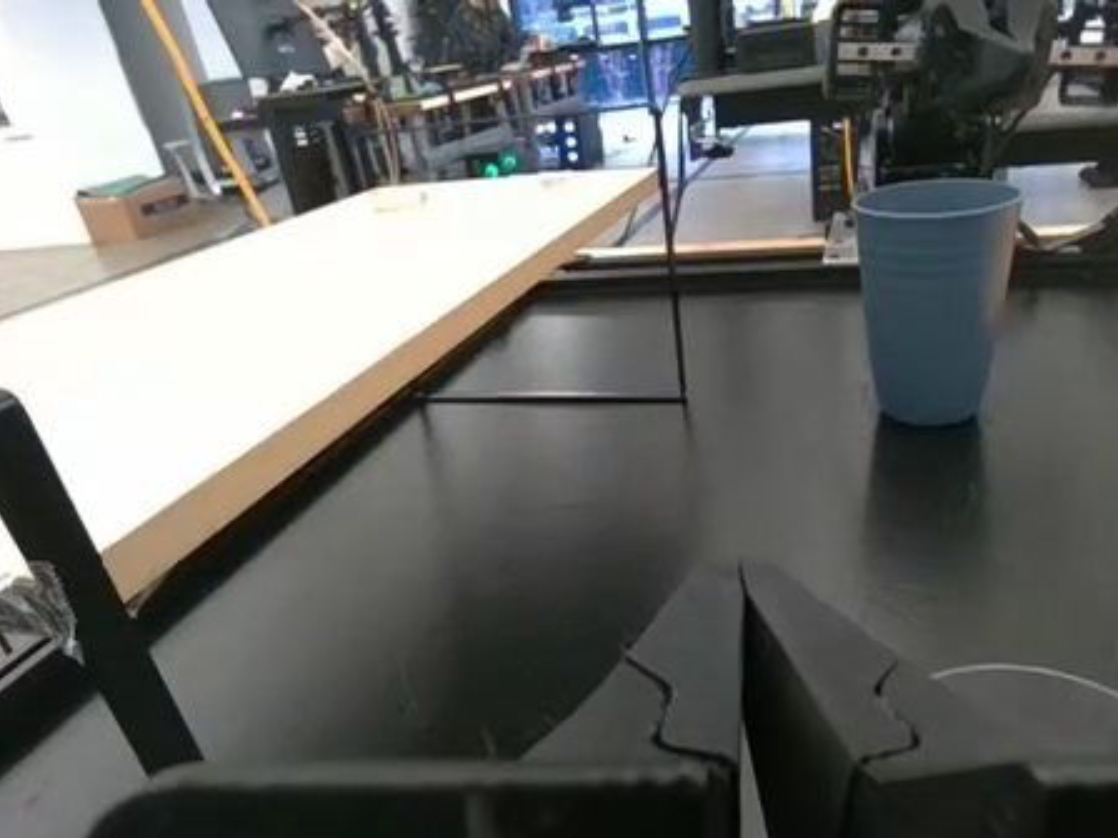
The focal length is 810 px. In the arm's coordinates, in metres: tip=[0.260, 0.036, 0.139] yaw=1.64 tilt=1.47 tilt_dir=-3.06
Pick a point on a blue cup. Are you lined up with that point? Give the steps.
Blue cup: pixel (939, 226)
Where the gripper would land, going straight down: below the image
Gap right in the image ≈ 0.120 m
Gap up in the image ≈ 0.313 m
Image right, in the arm's axes = (cos(yaw), sin(yaw)) = (cos(1.64), sin(1.64)) = (-0.069, 0.998)
Image up, in the arm's axes = (-sin(yaw), cos(yaw)) = (-0.998, -0.069)
Move = gap right × image right + gap up × image up = 0.120 × (-0.069, 0.998) + 0.313 × (-0.998, -0.069) = (-0.321, 0.098) m
New position = tip + move = (0.260, 0.036) + (-0.321, 0.098) = (-0.061, 0.134) m
Distance to move = √((-0.321)² + 0.098²) = 0.336 m
Lined up (within 0.02 m)? 0.336 ≥ 0.02, so no
